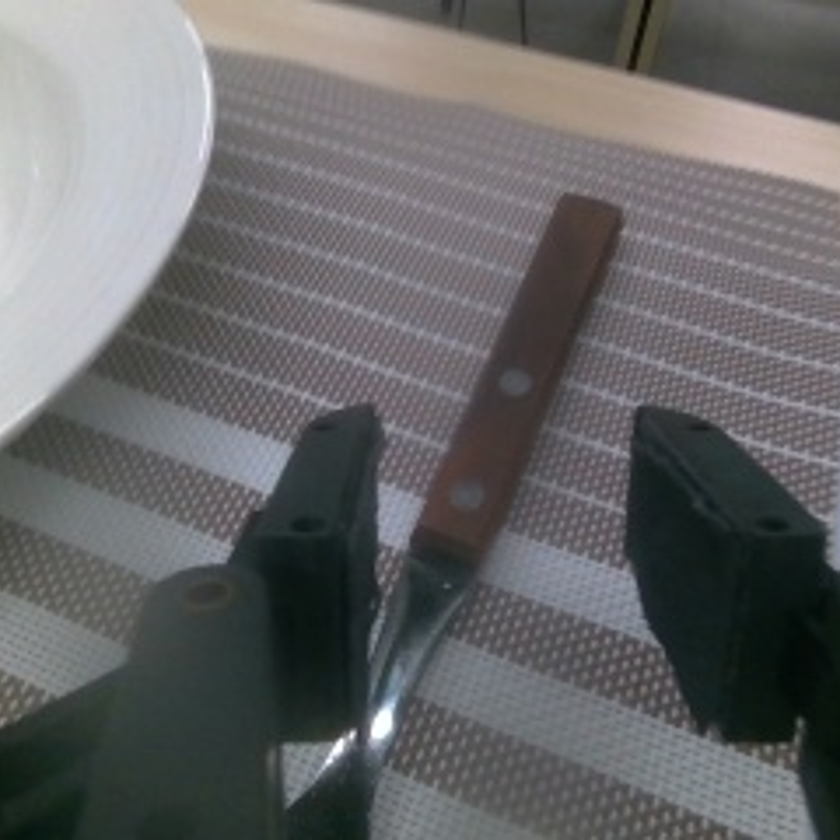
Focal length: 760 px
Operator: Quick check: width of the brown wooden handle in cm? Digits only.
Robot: 1.3
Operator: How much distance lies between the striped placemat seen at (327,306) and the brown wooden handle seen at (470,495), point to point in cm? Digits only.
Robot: 6.0
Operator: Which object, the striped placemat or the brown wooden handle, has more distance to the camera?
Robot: striped placemat
